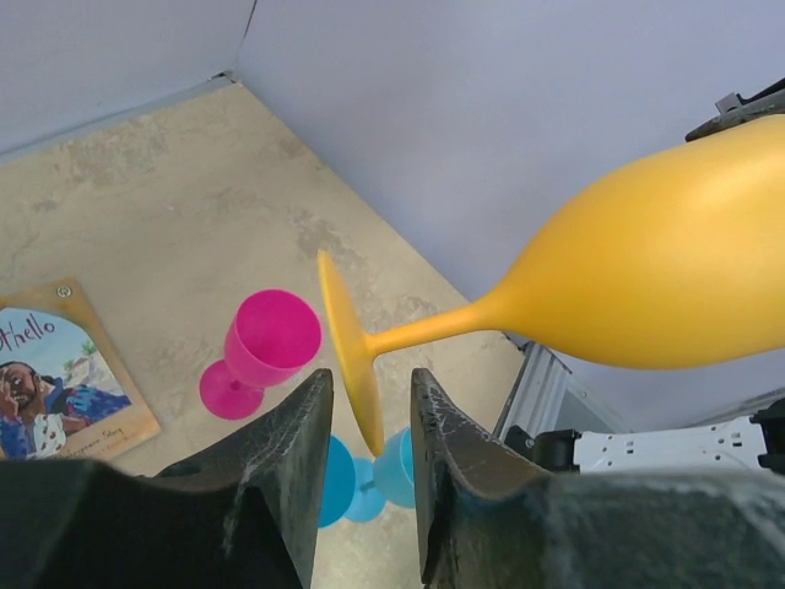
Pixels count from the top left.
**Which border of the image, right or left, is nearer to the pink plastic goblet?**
Left.

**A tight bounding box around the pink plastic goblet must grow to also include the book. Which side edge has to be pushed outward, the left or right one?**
Left.

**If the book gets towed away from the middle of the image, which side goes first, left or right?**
Left.

